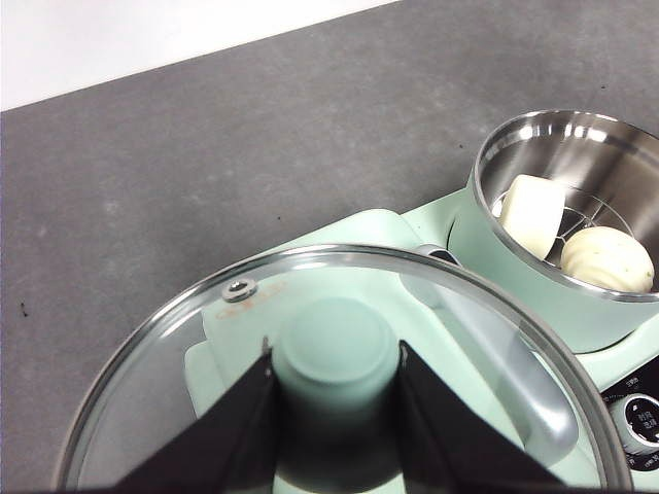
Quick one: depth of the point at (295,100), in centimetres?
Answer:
55.5 centimetres.
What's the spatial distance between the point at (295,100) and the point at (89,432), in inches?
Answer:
18.7 inches.
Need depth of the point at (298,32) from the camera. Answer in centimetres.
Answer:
63.4 centimetres.
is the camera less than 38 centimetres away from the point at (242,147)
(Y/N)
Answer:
N.
